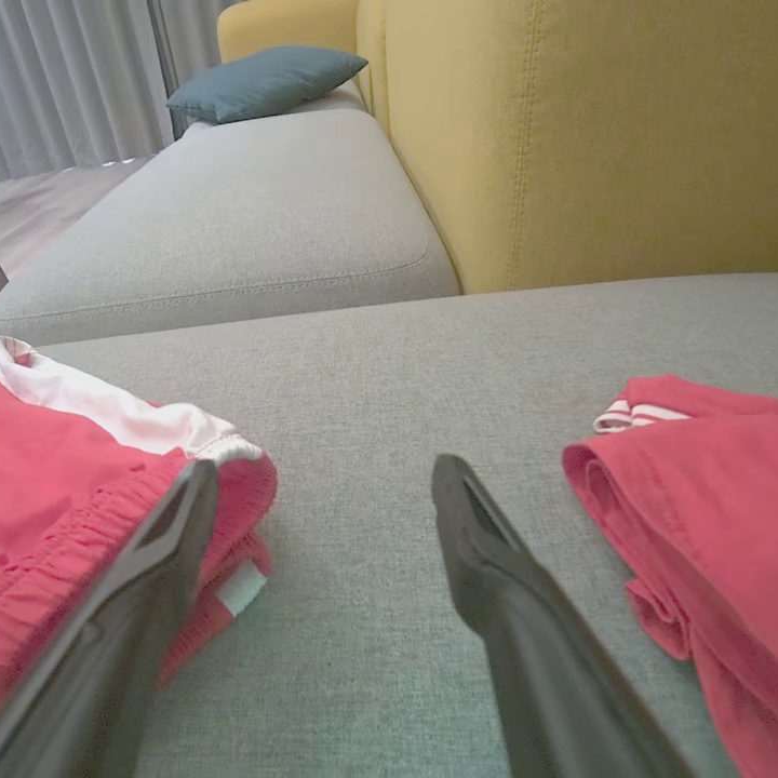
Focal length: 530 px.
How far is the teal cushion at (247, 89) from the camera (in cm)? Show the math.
Physical span ≈ 51.6 cm
Endpoints: (182, 112), (352, 54)
Span in the image = √((352 - 182)² + (112 - 54)²) = 180 px
Depth = focal length · physical span / span in the image = 530 · 51.6 / 180 = 151.9 cm
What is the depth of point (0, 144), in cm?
338.7
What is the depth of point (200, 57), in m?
3.121
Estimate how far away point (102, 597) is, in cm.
7.5
